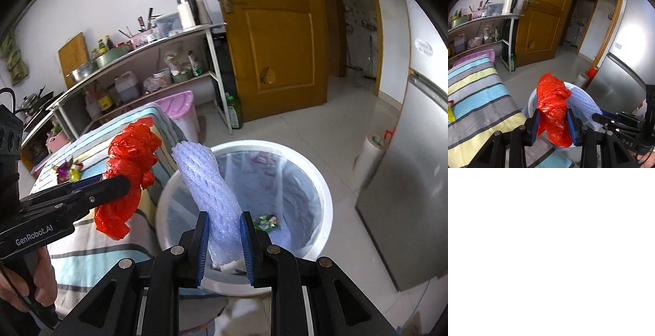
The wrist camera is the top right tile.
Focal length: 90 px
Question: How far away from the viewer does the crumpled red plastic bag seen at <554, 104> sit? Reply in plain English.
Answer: In this image, the depth of the crumpled red plastic bag seen at <554, 104> is roughly 10.8 centimeters.

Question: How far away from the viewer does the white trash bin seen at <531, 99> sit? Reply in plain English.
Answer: In this image, the depth of the white trash bin seen at <531, 99> is roughly 24.2 centimeters.

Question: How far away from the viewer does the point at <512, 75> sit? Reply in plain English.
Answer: In this image, the depth of the point at <512, 75> is roughly 100.3 centimeters.

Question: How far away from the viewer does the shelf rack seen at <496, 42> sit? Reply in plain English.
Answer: In this image, the depth of the shelf rack seen at <496, 42> is roughly 82.2 centimeters.

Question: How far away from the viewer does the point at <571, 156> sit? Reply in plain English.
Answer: In this image, the depth of the point at <571, 156> is roughly 45.6 centimeters.

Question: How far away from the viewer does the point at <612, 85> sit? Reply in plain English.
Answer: In this image, the depth of the point at <612, 85> is roughly 54.4 centimeters.

